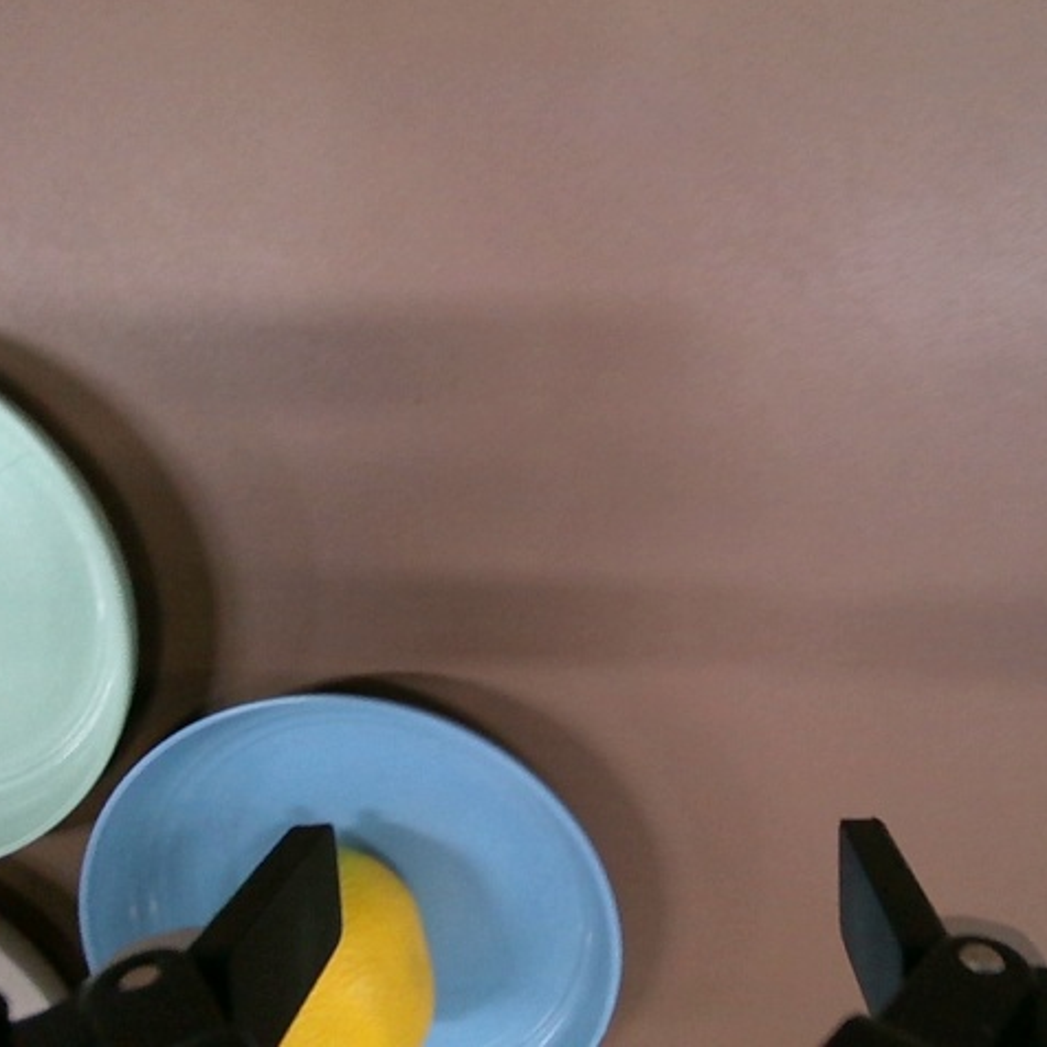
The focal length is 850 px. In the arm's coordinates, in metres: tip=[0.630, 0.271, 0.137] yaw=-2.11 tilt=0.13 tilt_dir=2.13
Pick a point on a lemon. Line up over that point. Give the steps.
Lemon: at (368, 968)
Where the gripper would land: (636, 599)
Gap right in the image: about -0.086 m
Gap up in the image: about -0.111 m
Image right, in the arm's axes = (cos(yaw), sin(yaw)) = (cos(-2.11), sin(-2.11)) = (-0.513, -0.858)
Image up, in the arm's axes = (-sin(yaw), cos(yaw)) = (0.858, -0.513)
Move = gap right * image right + gap up * image up = -0.086 * (-0.513, -0.858) + (-0.111) * (0.858, -0.513) = (-0.051, 0.131) m
Goal = tip + move = (0.630, 0.271) + (-0.051, 0.131) = (0.579, 0.402) m
Distance to move = sqrt((-0.051)^2 + 0.131^2) = 0.141 m
Lined up to begin with (within 0.02 m)? 0.141 >= 0.02, so no
